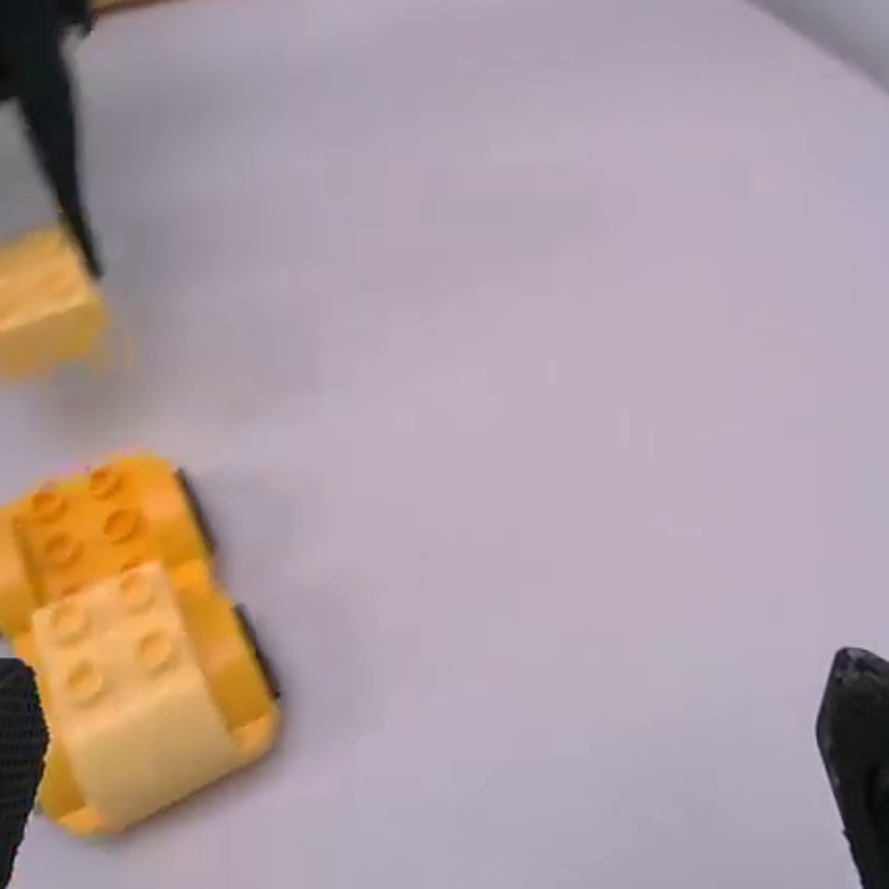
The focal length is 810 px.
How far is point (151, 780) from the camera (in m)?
0.183
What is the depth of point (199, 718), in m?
0.182
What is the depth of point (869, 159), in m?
0.374
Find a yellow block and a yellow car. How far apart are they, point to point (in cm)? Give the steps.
Yellow block: at (34, 302), depth: about 20.8 cm
Yellow car: at (93, 570), depth: about 21.2 cm
Difference in the image plane: about 7.1 cm
Depth difference = 21.2 - 20.8 = 0.4 cm
Straight-line distance = sqrt(difference in the image plane^2 + depth difference^2) = sqrt(7.1^2 + 0.4^2) = 7.1 cm
